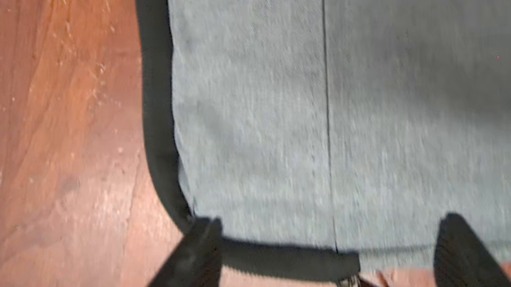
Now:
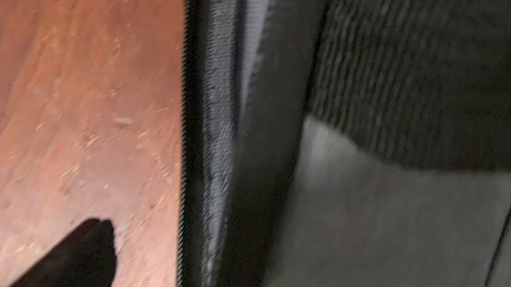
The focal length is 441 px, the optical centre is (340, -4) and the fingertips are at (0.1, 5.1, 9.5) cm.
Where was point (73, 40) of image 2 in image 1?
out of view
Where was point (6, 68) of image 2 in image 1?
[29, 20]
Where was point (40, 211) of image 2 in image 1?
[74, 128]
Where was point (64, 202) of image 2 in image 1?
[90, 119]
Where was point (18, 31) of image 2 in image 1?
out of view
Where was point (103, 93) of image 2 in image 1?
[105, 29]
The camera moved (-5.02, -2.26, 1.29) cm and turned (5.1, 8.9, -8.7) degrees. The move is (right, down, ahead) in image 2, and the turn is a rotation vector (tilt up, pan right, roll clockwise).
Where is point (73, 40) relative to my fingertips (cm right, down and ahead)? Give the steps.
Match in image 1: out of view, so can't triangulate
Depth: about 17.2 cm
Right of the camera = (x - centre x) * depth / focal length = (73 - 340) * 17.2 / 441 = -10.4 cm
Down from the camera = (y - centre y) * depth / focal length = (40 - (-4)) * 17.2 / 441 = 1.7 cm
From the fingertips = (right, down, depth) - fingertips = (-10.4, 1.7, 17.2) - (0.1, 5.1, 9.5) = (-10.5, -3.4, 7.7) cm
Would the fingertips close on that exact spot? no
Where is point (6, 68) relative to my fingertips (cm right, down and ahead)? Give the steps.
Match in image 1: (29, 20)
Lens distortion: small
With the camera's turn undone = (29, 20) rotated by (-5.1, -8.9, 8.7) degrees = (-92, 6)
Parallax in x = -92 - 6 = -98 px
Pixels from centre = -92 - 340 = -432 px
Depth = (focal length * move right - pixels from centre * move ahead) / parallax = (441 * (-5.02) - (-432) * 1.29) / (-98) = (-2213.82 - (-557.28)) / (-98) = -1656.54 / (-98) = 16.9 cm
Right of the camera = (x - centre x) * depth / focal length = (6 - 340) * 16.9 / 441 = -12.8 cm
Down from the camera = (y - centre y) * depth / focal length = (68 - (-4)) * 16.9 / 441 = 2.8 cm
From the fingertips = (right, down, depth) - fingertips = (-12.8, 2.8, 16.9) - (0.1, 5.1, 9.5) = (-12.9, -2.3, 7.4) cm
Would the fingertips close on that exact spot? no
